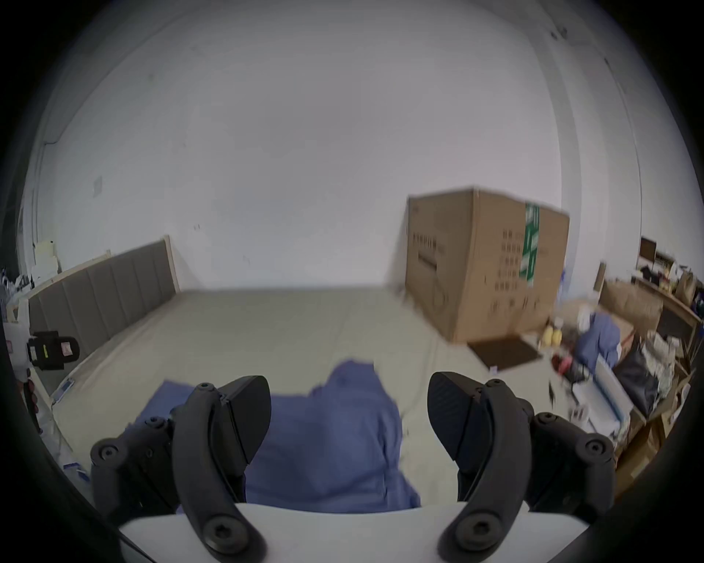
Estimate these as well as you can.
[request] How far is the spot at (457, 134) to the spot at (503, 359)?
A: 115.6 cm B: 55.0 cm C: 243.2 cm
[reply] A
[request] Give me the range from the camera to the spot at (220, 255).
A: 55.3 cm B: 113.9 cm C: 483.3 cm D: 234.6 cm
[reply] B
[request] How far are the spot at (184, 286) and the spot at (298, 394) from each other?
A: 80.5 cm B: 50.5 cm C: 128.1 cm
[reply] C
